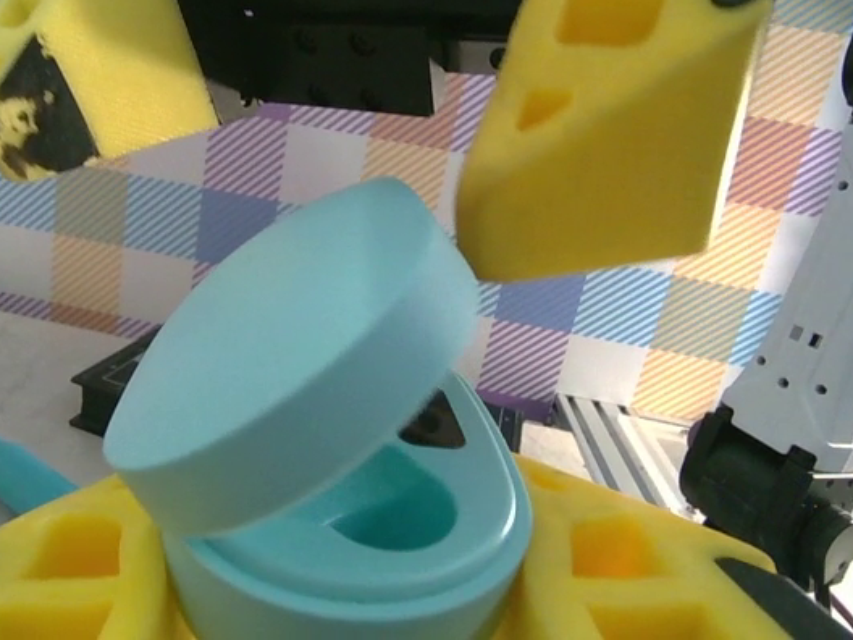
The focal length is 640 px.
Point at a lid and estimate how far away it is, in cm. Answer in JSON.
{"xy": [320, 336], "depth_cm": 4.9}
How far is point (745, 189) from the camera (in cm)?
65.7
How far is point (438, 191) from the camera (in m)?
0.691
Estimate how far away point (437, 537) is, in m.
0.064
